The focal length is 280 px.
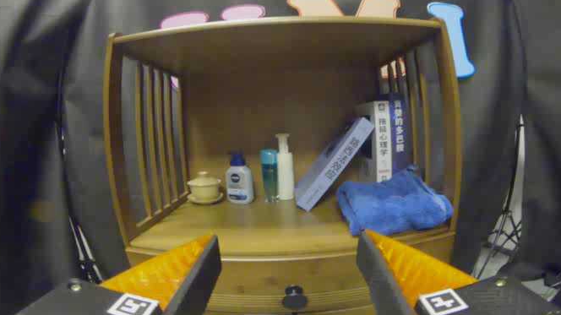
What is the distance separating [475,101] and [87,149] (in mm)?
1228

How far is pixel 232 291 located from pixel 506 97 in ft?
3.61

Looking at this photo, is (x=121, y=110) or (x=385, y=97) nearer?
(x=121, y=110)

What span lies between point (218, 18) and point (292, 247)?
71.3 cm

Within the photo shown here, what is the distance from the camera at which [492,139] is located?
2.552ft

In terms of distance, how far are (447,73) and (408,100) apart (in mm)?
163

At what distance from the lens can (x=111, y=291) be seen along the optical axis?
0.240ft

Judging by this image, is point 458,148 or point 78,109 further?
point 78,109

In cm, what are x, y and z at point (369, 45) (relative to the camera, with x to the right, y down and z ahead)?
(16.8, -24.1, 46.3)

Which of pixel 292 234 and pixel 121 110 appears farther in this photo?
pixel 292 234

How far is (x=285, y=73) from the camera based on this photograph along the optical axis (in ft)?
2.31

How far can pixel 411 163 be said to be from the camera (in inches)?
20.97

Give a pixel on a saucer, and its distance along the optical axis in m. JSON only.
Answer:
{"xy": [205, 202], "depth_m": 0.638}

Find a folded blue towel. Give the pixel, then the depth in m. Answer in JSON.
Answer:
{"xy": [393, 203], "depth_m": 0.411}

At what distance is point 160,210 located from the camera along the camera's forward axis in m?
0.53

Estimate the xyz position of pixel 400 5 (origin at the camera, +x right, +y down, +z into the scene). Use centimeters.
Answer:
(38.2, -54.9, 69.5)

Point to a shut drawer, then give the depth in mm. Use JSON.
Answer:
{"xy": [260, 288], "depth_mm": 388}

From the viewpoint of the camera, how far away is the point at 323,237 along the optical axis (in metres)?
0.43

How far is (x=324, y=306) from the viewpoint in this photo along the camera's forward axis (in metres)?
0.38

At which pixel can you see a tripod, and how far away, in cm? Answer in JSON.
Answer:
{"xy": [504, 230], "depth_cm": 94.0}

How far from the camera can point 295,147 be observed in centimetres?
73.5
